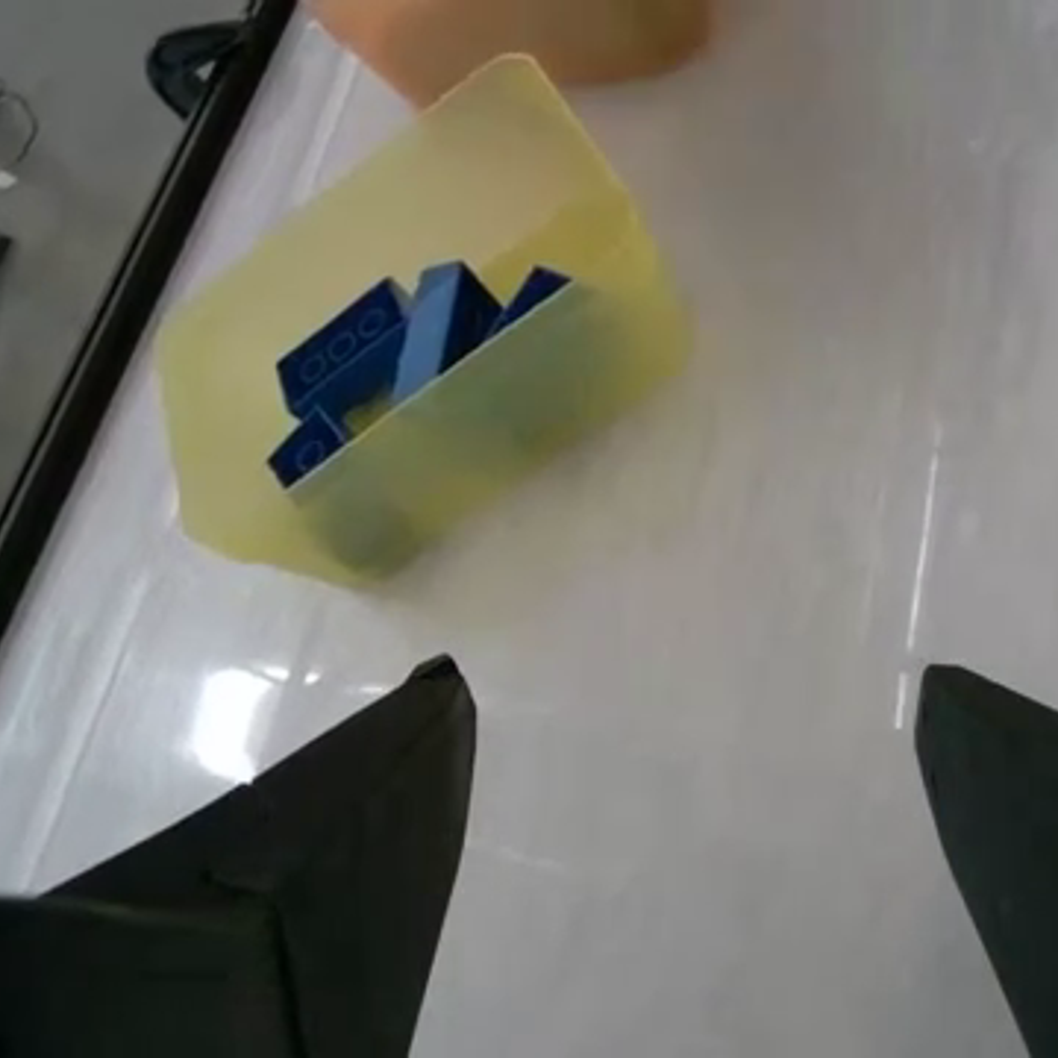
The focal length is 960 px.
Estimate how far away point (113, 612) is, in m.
0.42
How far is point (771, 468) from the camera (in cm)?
30.3
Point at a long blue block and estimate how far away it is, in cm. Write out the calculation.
Location: (365, 321)
Edge pixels: (284, 395), (399, 287)
Size in the image = √((399 − 284)² + (395 − 287)²) = 158 px
Actual size ≈ 6.7 cm
Depth = focal length × actual size ÷ size in the image = 960 × 6.7 ÷ 158 = 40.7 cm
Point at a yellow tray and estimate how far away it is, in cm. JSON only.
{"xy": [492, 189], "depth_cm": 38.6}
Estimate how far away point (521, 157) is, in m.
0.37
